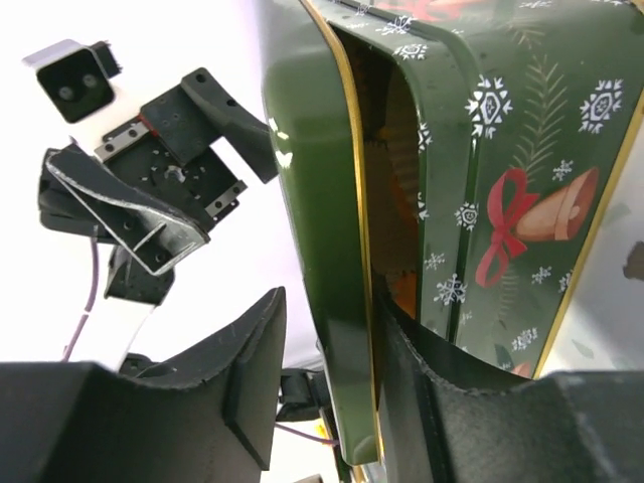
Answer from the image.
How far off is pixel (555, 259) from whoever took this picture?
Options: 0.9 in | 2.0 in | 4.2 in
4.2 in

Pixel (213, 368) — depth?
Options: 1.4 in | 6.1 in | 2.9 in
2.9 in

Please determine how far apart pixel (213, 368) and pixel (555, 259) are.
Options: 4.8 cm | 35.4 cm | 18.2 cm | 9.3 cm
9.3 cm

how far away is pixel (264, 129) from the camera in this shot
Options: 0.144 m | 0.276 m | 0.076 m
0.276 m

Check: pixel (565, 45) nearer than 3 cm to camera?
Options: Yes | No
No

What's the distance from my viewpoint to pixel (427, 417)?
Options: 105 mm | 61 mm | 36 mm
61 mm

